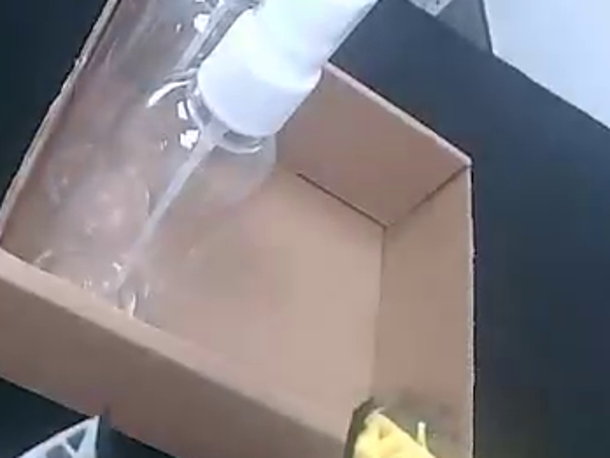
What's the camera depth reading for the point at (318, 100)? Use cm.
31.7 cm

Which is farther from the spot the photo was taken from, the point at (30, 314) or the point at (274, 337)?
the point at (274, 337)

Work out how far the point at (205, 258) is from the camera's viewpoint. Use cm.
29.6 cm

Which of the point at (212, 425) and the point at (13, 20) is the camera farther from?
the point at (13, 20)

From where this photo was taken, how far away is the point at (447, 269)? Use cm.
31.1 cm

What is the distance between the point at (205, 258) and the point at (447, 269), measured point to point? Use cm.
9.2 cm

